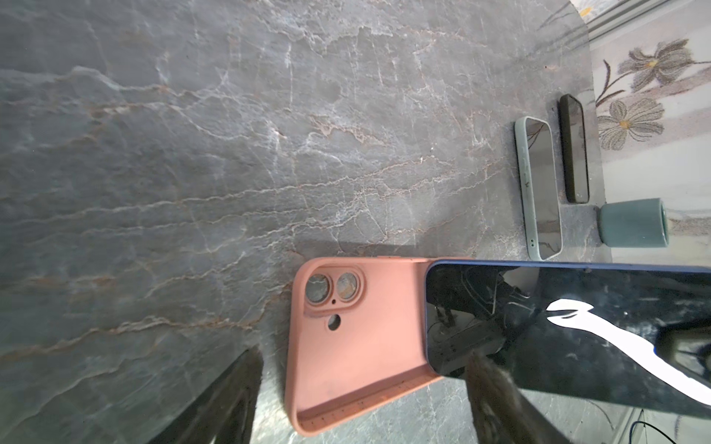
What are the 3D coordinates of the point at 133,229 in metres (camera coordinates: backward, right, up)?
(-0.089, -0.083, -0.004)

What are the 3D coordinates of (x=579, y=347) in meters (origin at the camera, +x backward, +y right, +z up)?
(-0.136, 0.118, -0.066)

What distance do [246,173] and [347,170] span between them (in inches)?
2.16

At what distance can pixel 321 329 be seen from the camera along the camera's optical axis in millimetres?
125

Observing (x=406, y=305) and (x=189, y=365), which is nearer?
(x=189, y=365)

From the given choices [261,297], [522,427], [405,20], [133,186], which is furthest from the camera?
[405,20]

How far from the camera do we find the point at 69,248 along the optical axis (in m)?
0.080

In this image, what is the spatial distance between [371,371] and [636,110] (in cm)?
74.6

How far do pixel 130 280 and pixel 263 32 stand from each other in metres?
0.116

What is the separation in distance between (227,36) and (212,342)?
0.409 feet

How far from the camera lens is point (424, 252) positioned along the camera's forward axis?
17.6cm

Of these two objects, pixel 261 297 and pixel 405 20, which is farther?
pixel 405 20

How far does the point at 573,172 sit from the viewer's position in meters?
0.353

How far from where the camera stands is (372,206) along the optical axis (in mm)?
152

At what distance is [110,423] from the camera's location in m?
0.082

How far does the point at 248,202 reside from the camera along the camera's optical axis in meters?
0.112

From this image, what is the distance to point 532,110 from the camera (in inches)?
12.23

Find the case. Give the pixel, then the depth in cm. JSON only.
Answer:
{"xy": [365, 346], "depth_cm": 13.9}

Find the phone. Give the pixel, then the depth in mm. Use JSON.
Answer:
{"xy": [558, 326], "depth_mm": 138}
